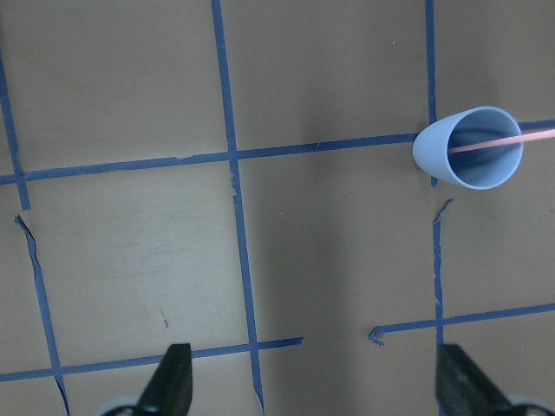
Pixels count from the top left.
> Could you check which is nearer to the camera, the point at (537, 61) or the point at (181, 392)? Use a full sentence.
In the comparison between the point at (537, 61) and the point at (181, 392), the closer to the camera is the point at (181, 392).
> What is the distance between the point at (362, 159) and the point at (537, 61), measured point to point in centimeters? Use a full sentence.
The real-world distance between the point at (362, 159) and the point at (537, 61) is approximately 23.9cm.
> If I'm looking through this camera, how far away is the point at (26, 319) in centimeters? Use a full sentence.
Along the camera's viewing axis, the point at (26, 319) is 46.9cm out.
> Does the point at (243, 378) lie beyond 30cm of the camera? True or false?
true
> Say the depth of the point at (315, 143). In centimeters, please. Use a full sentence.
The distance from the camera to the point at (315, 143) is 46.8cm.
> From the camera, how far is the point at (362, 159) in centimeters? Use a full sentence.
The depth of the point at (362, 159) is 47.5cm.
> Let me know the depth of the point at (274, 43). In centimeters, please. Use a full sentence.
The camera is separated from the point at (274, 43) by 44.8cm.
